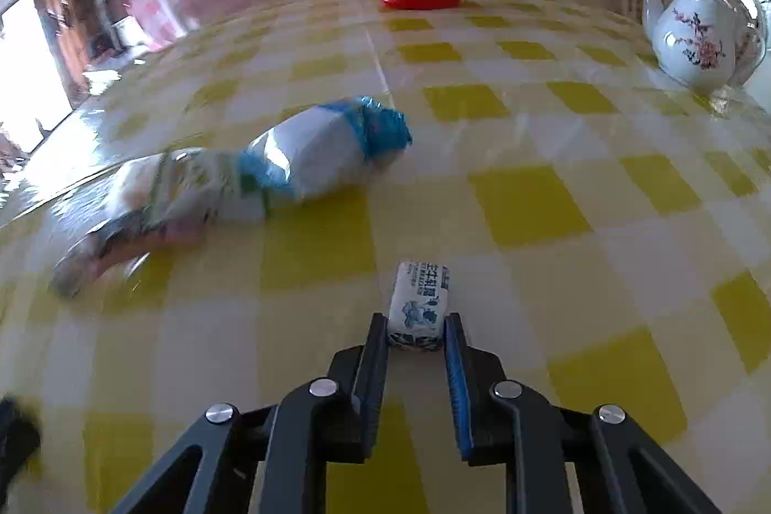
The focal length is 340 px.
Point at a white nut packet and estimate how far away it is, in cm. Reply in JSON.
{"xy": [418, 306], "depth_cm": 12.0}
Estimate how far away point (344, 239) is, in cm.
15.7
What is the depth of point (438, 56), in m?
0.29
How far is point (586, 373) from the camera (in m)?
0.11
